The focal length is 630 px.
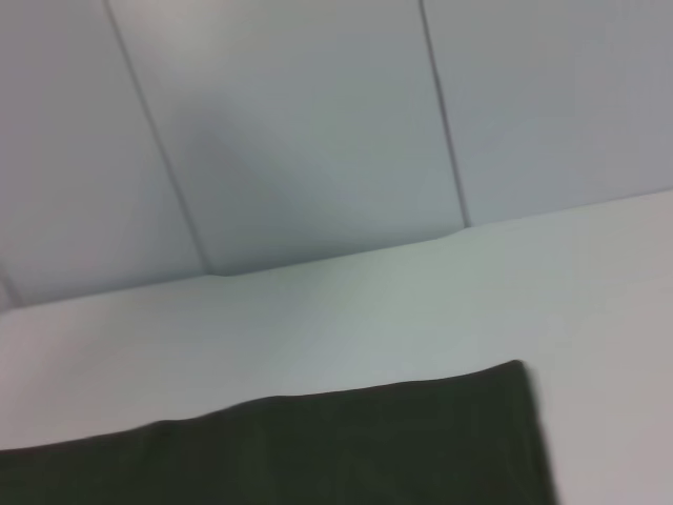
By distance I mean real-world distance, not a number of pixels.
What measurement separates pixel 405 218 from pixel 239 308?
0.244 metres

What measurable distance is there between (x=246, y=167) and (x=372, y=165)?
16.7 centimetres

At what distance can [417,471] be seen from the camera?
0.438 m

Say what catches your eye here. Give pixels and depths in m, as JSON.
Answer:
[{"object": "shirt", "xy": [347, 441], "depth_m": 0.490}]

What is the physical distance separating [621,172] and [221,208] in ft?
1.679

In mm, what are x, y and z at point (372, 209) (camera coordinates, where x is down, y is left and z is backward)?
(-58, -39, -835)

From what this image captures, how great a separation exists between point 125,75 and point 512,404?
2.004 feet

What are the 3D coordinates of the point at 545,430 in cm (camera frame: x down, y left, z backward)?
(12.2, -14.0, -44.4)

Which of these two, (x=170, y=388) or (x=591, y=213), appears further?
(x=591, y=213)

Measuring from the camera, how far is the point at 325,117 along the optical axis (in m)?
0.785

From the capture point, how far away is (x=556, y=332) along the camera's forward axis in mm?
555

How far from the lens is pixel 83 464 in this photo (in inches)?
22.08

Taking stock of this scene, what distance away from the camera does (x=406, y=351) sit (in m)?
0.591

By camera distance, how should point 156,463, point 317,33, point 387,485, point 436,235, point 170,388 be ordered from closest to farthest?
1. point 387,485
2. point 156,463
3. point 170,388
4. point 317,33
5. point 436,235

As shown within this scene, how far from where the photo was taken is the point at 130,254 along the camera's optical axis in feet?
3.089

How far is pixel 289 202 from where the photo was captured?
2.788 ft

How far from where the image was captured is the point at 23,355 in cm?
84.5

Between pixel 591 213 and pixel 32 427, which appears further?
pixel 591 213
